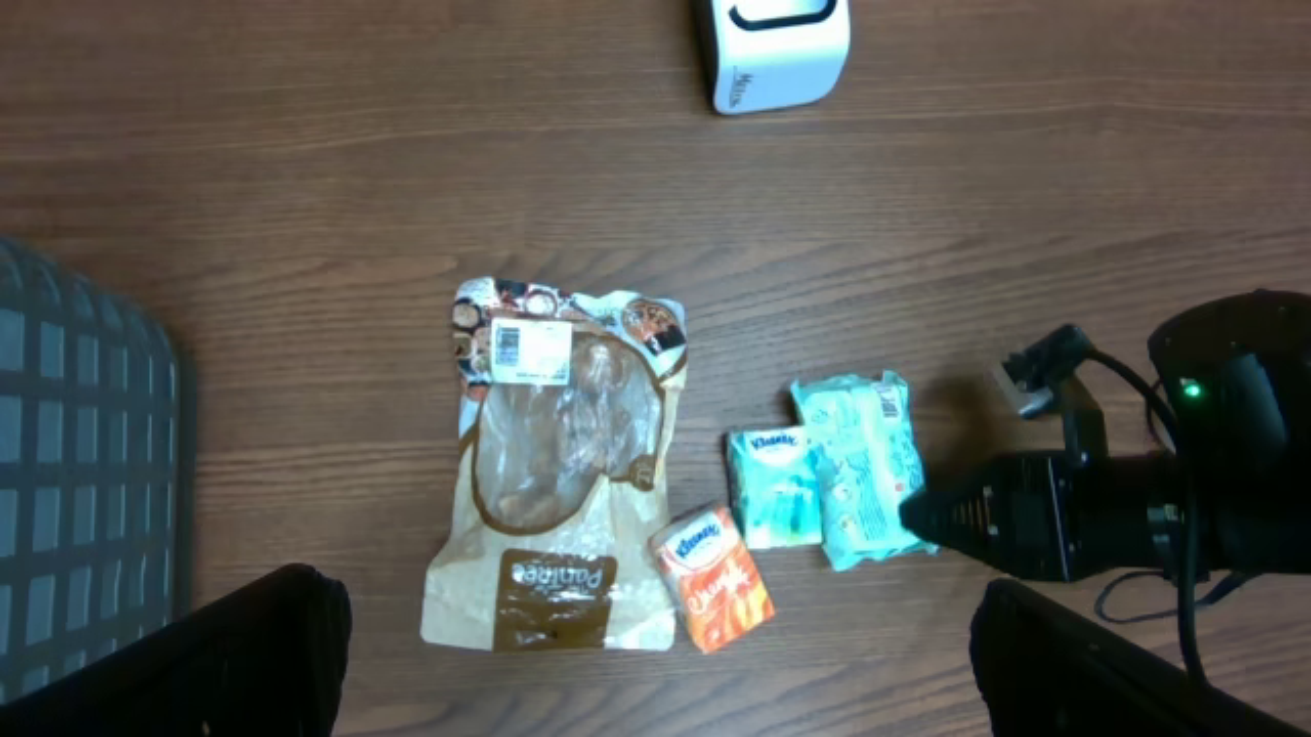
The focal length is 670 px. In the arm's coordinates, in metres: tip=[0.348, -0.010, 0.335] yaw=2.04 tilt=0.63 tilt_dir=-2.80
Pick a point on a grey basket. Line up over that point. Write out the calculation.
Grey basket: pixel (70, 471)
Where the gripper would land: (608, 509)
Gap right in the picture ≈ -0.239 m
Gap up in the picture ≈ 0.017 m
Picture right, in the arm's axes = (cos(yaw), sin(yaw)) = (cos(2.04), sin(2.04)) = (-0.452, 0.892)
Picture up, in the arm's axes = (-sin(yaw), cos(yaw)) = (-0.892, -0.452)
Move = gap right × picture right + gap up × picture up = -0.239 × (-0.452, 0.892) + 0.017 × (-0.892, -0.452) = (0.093, -0.221) m
New position = tip + move = (0.348, -0.010) + (0.093, -0.221) = (0.441, -0.231) m
Length of the move = √(0.093² + (-0.221)²) = 0.240 m
Lined up already (within 0.02 m)? 0.240 ≥ 0.02, so no
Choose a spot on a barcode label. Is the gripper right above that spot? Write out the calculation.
Barcode label: pixel (529, 351)
Where the gripper would land: (608, 509)
Gap right in the picture ≈ -0.052 m
Gap up in the picture ≈ 0.095 m
Picture right, in the arm's axes = (cos(yaw), sin(yaw)) = (cos(2.04), sin(2.04)) = (-0.452, 0.892)
Picture up, in the arm's axes = (-sin(yaw), cos(yaw)) = (-0.892, -0.452)
Move = gap right × picture right + gap up × picture up = -0.052 × (-0.452, 0.892) + 0.095 × (-0.892, -0.452) = (-0.061, -0.089) m
New position = tip + move = (0.348, -0.010) + (-0.061, -0.089) = (0.287, -0.099) m
Length of the move = √((-0.061)² + (-0.089)²) = 0.108 m
Lined up (within 0.02 m)? 0.108 ≥ 0.02, so no
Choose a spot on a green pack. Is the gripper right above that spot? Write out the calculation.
Green pack: pixel (865, 461)
Where the gripper would land: (608, 509)
Gap right in the picture ≈ 0.162 m
Gap up in the picture ≈ 0.031 m
Picture right, in the arm's axes = (cos(yaw), sin(yaw)) = (cos(2.04), sin(2.04)) = (-0.452, 0.892)
Picture up, in the arm's axes = (-sin(yaw), cos(yaw)) = (-0.892, -0.452)
Move = gap right × picture right + gap up × picture up = 0.162 × (-0.452, 0.892) + 0.031 × (-0.892, -0.452) = (-0.101, 0.130) m
New position = tip + move = (0.348, -0.010) + (-0.101, 0.130) = (0.247, 0.120) m
Length of the move = √((-0.101)² + 0.130²) = 0.165 m
Lined up (within 0.02 m)? 0.165 ≥ 0.02, so no
